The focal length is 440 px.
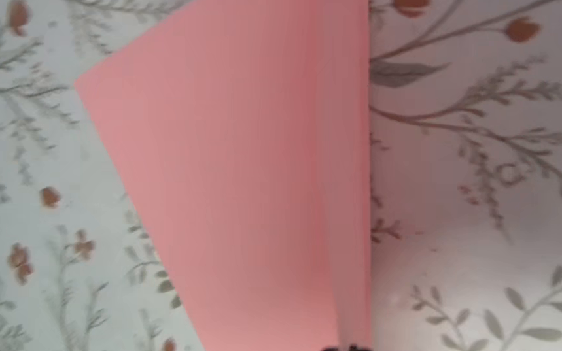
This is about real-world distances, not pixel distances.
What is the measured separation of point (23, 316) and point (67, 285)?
0.124 feet

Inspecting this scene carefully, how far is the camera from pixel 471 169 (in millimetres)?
116

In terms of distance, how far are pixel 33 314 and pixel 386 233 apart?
7.08 inches

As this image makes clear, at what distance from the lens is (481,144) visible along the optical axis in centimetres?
11.3

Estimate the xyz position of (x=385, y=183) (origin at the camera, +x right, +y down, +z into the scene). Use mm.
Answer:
(32, 2, 130)

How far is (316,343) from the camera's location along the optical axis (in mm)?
151

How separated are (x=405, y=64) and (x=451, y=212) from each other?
4.2 centimetres

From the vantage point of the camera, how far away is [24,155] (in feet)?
0.713

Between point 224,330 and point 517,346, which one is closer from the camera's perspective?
point 517,346

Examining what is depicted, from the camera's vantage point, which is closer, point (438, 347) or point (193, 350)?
point (438, 347)

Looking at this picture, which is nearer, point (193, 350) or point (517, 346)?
point (517, 346)

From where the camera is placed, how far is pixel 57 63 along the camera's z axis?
0.196m

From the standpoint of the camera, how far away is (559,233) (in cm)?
10.7

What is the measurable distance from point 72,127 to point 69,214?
0.036 m

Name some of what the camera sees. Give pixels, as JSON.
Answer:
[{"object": "wings", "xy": [242, 150]}]

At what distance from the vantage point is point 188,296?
0.546 feet

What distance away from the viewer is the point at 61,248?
214mm

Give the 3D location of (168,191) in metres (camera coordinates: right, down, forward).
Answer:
(-0.036, 0.004, 0.158)
